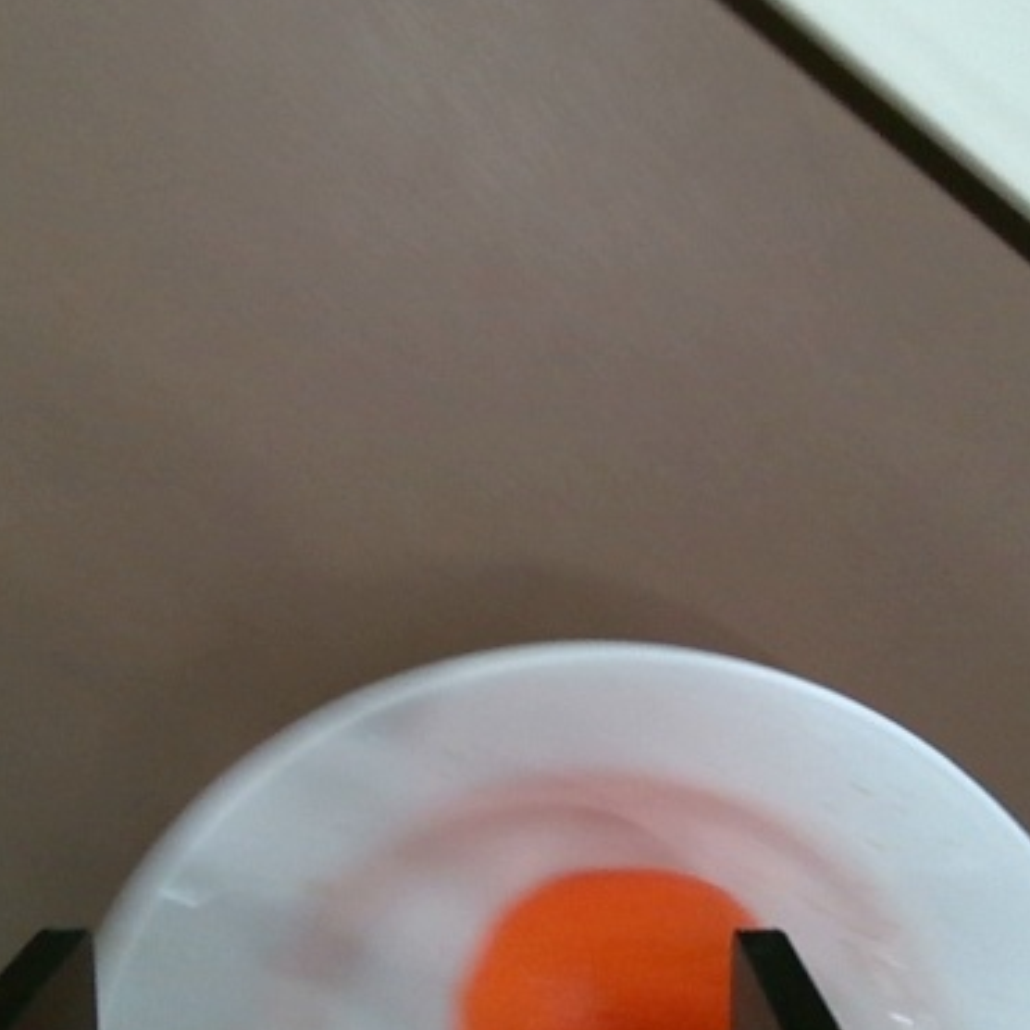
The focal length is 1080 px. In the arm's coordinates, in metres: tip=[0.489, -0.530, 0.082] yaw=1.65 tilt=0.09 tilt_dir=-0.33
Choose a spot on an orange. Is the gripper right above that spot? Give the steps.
Orange: at (603, 1028)
Spot straight below the gripper: (443, 798)
Offset right in the image ≈ 0.032 m
Offset up in the image ≈ -0.050 m
Image right, in the arm's axes = (cos(yaw), sin(yaw)) = (cos(1.65), sin(1.65)) = (-0.079, 0.997)
Image up, in the arm's axes = (-sin(yaw), cos(yaw)) = (-0.997, -0.079)
Move = offset right × image right + offset up × image up = 0.032 × (-0.079, 0.997) + (-0.050) × (-0.997, -0.079) = (0.047, 0.036) m
Target = tip + move = (0.489, -0.530) + (0.047, 0.036) = (0.536, -0.494) m
Distance to move = √(0.047² + 0.036²) = 0.059 m
Lined up (within 0.02 m)? 0.059 ≥ 0.02, so no
